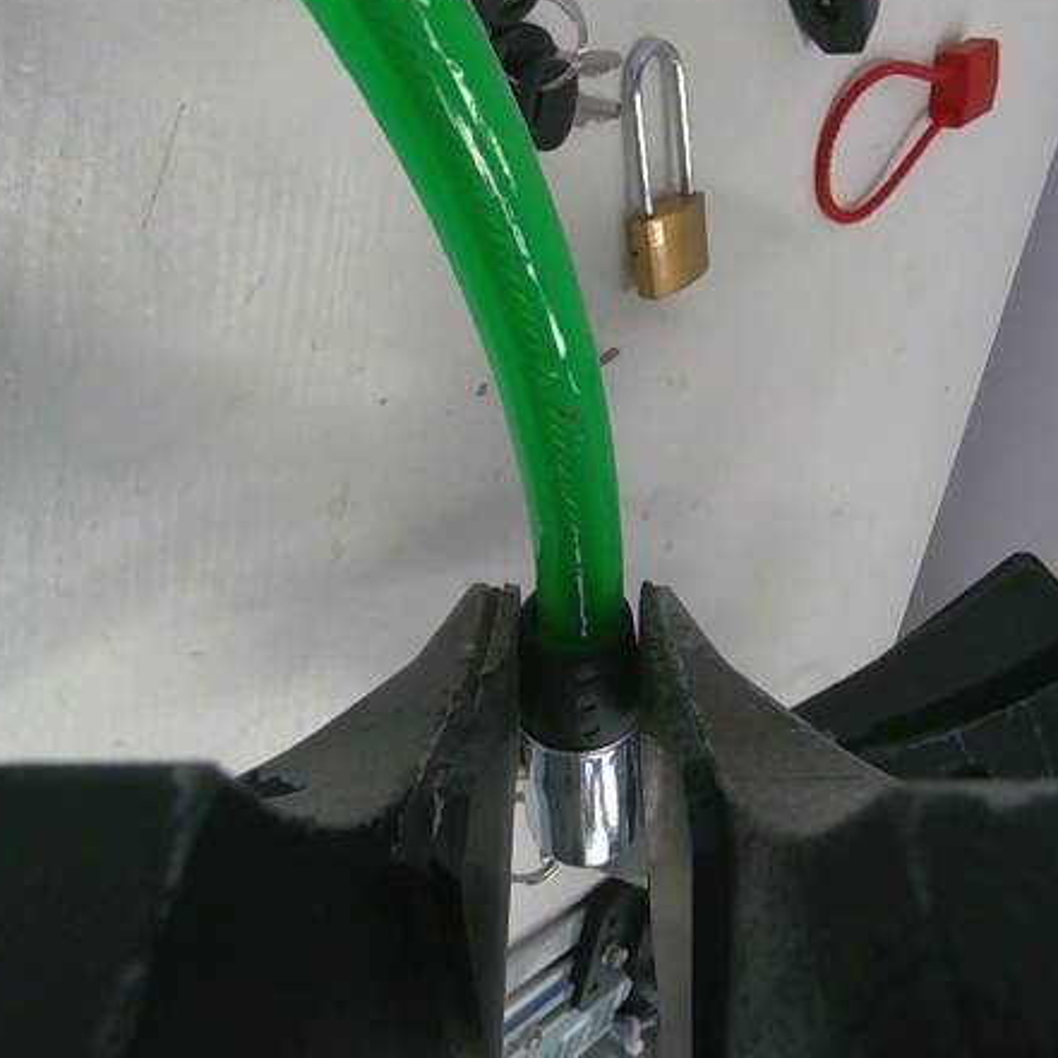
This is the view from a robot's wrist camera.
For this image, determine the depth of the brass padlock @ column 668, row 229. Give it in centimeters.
28.8
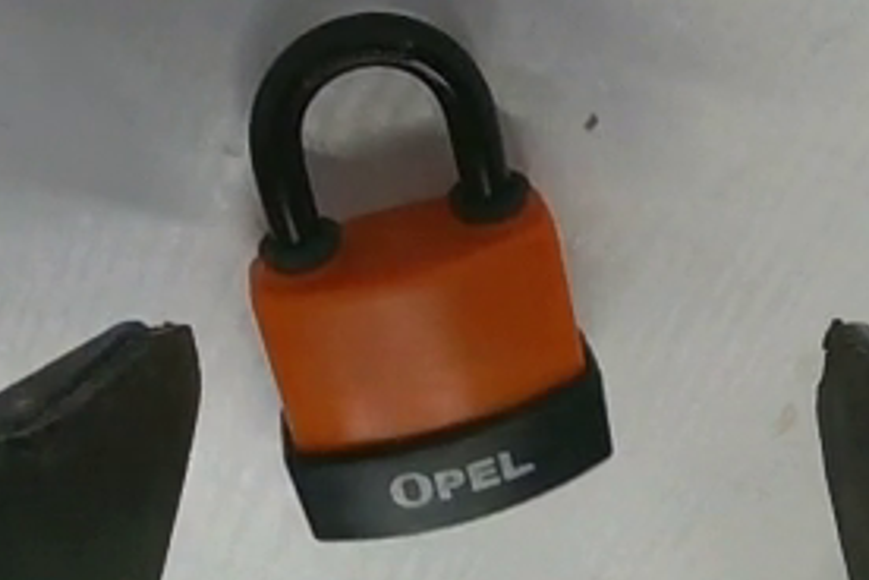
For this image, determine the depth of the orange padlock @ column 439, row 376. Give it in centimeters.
16.4
